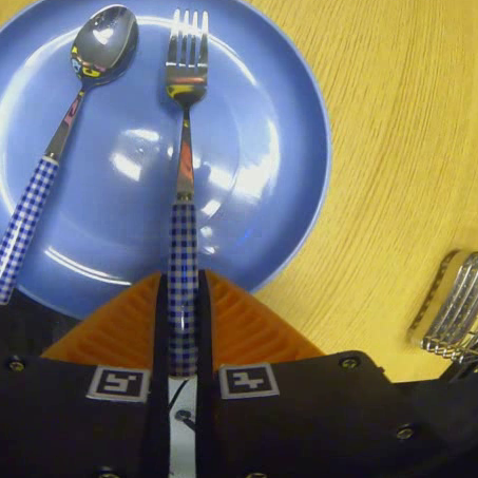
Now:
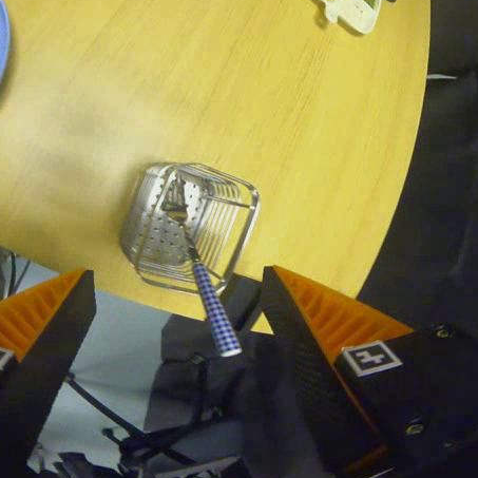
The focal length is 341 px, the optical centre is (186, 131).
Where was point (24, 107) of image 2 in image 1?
[337, 207]
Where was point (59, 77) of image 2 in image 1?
[375, 158]
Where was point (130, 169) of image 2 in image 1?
[442, 262]
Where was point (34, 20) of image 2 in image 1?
[320, 68]
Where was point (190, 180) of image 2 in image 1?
out of view
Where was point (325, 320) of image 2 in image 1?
on the gripper
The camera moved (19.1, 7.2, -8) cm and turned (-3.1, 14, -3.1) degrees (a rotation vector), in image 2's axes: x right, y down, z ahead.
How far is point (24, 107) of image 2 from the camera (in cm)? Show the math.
In image 1: (337, 207)
Lens distortion: too large to triangulate
Depth: about 29.0 cm
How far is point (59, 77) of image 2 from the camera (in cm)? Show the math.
In image 1: (375, 158)
Lens distortion: too large to triangulate
Depth: about 30.3 cm
